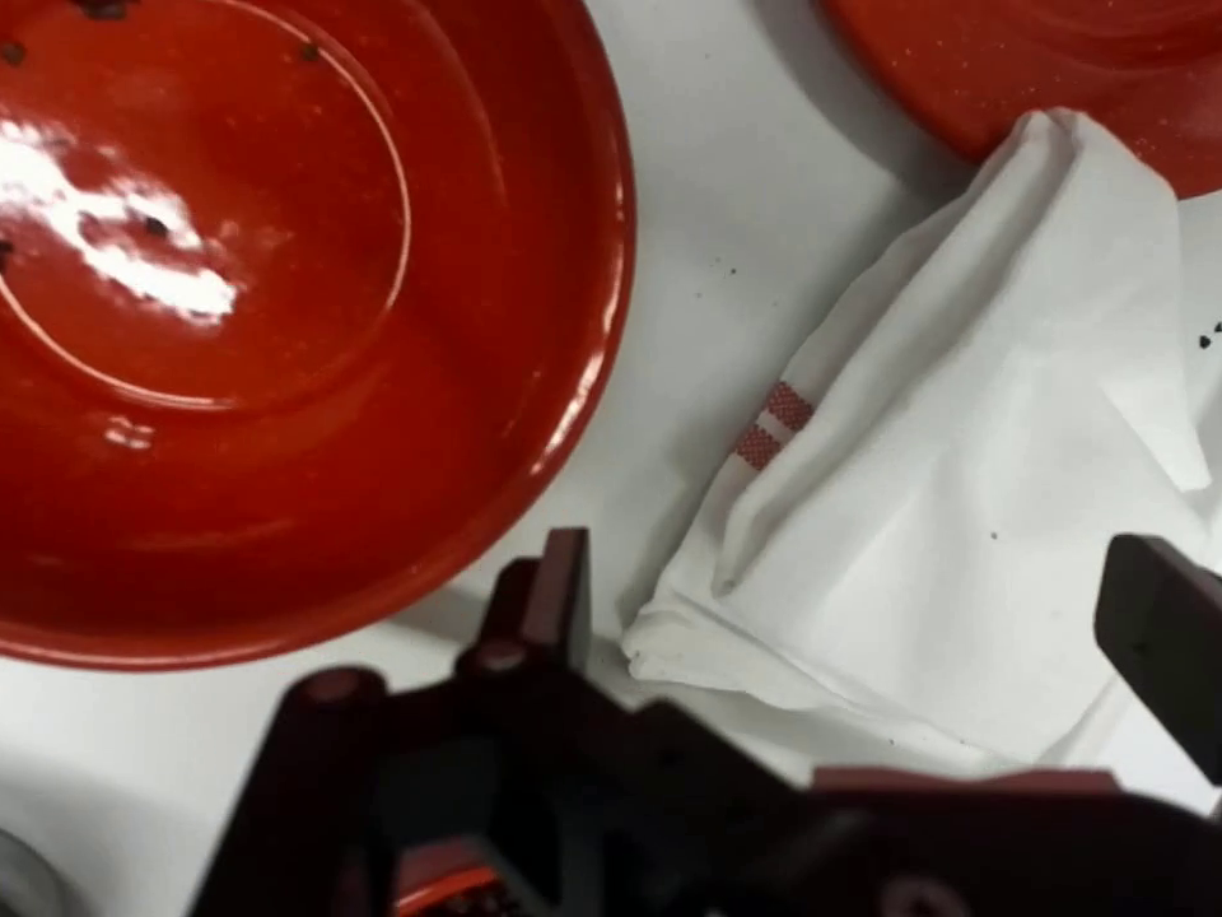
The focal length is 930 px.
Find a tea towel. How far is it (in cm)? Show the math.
Location: (970, 511)
Endpoints: (821, 709), (1174, 194)
Apparent size = √((1174 - 821)² + (709 - 194)²) = 624 px
Physical size ≈ 17.4 cm
Distance = focal length · physical size / apparent size = 930 · 17.4 / 624 = 25.9 cm
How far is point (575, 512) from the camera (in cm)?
26.0
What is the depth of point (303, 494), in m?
0.218
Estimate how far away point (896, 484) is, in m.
0.229
